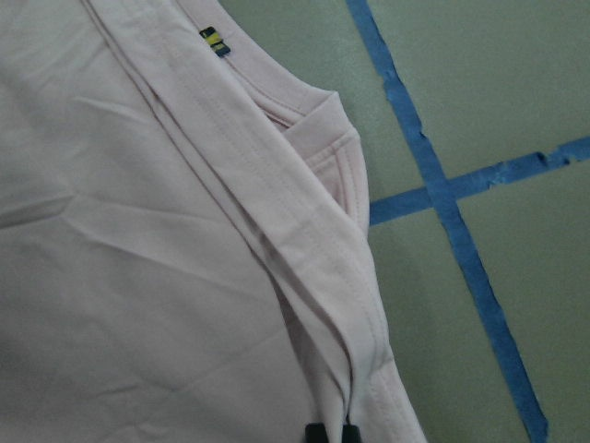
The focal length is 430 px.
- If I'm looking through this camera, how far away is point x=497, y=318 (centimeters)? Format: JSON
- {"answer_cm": 17.2}
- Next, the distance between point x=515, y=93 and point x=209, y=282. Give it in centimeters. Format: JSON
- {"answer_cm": 16.3}
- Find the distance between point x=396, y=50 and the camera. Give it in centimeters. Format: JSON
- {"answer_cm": 20.4}
